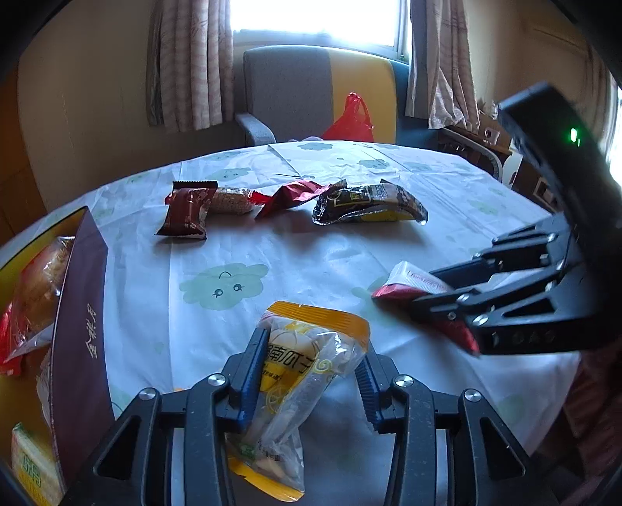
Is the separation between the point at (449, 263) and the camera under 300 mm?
Yes.

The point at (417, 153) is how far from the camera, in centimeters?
About 47.6 cm.

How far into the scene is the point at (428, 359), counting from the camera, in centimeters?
About 12.9 cm.

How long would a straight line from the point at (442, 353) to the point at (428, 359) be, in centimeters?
About 1.3 cm.

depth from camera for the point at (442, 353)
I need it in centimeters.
About 13.2 cm.

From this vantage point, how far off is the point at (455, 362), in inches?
About 5.0 in.

